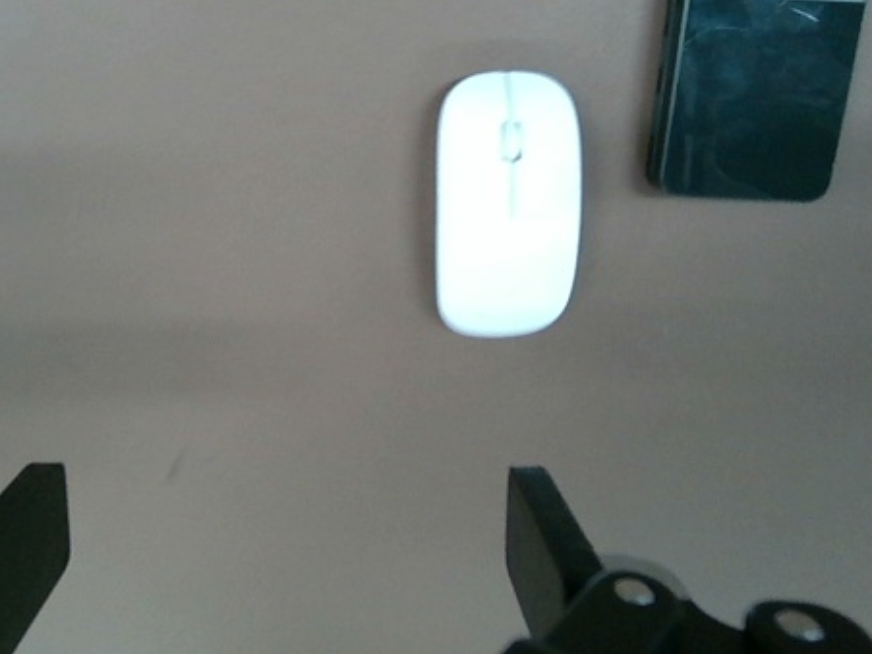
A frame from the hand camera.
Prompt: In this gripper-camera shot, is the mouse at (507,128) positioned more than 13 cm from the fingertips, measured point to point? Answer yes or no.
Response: yes

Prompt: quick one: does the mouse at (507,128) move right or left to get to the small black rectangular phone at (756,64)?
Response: right

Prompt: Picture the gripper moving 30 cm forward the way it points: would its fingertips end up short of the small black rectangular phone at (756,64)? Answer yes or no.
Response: no

